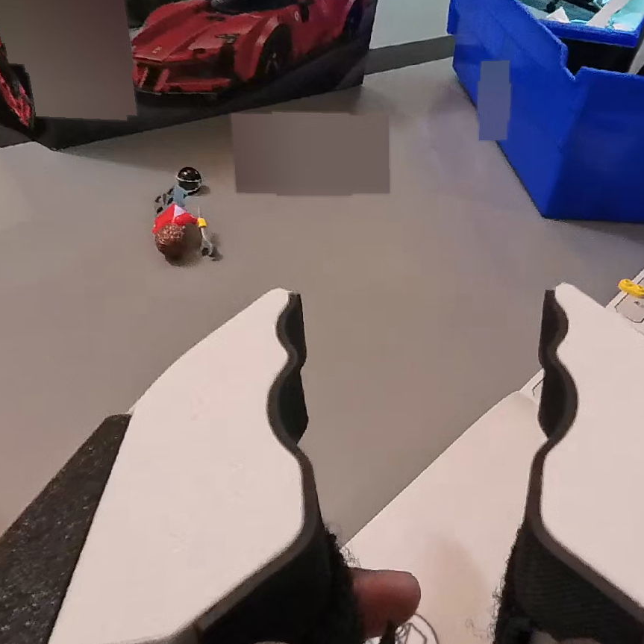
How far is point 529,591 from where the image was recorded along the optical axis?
7.3 cm

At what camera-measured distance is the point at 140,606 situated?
0.227ft

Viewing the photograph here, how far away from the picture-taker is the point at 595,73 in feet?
1.035

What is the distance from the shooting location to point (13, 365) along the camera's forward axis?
26.0cm

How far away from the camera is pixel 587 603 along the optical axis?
0.063 meters

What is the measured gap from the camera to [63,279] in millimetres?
300

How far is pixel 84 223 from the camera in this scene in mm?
336

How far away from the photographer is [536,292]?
0.324 m
